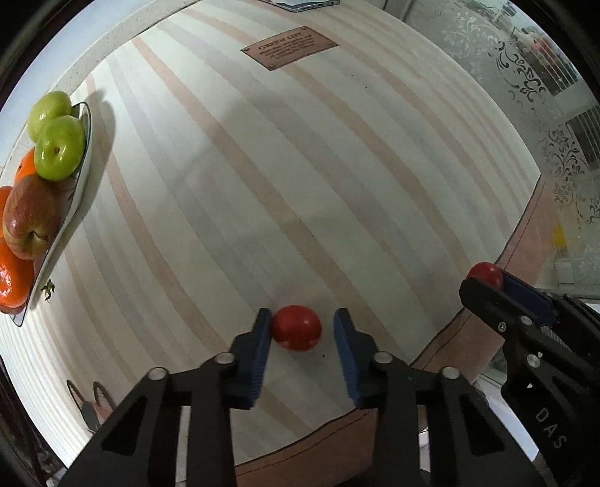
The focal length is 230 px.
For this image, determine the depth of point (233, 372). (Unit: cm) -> 7.2 cm.
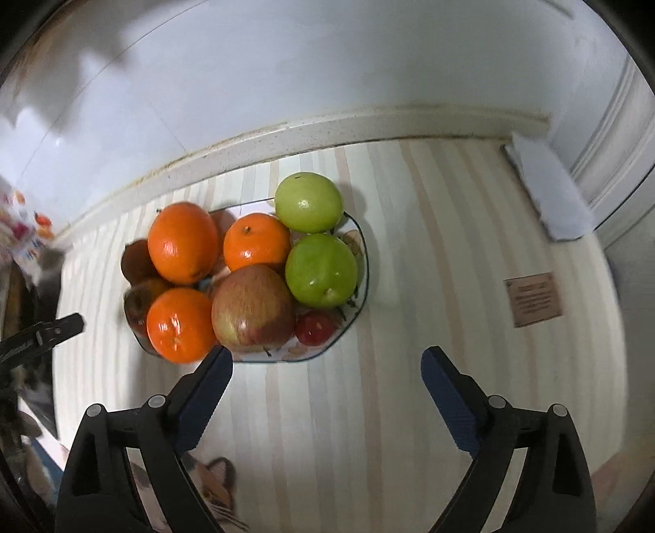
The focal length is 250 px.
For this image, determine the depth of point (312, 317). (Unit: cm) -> 18.0 cm.
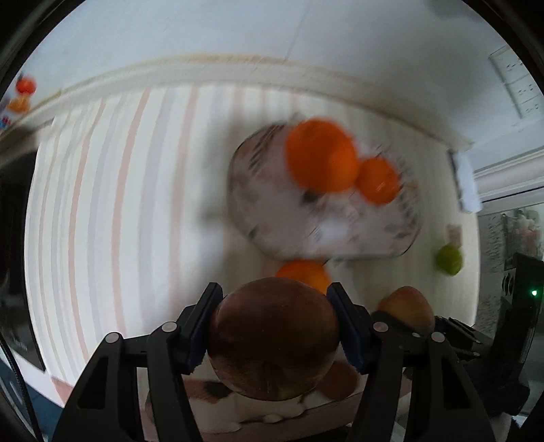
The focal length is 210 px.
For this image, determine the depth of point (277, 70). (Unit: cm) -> 22.3 cm.
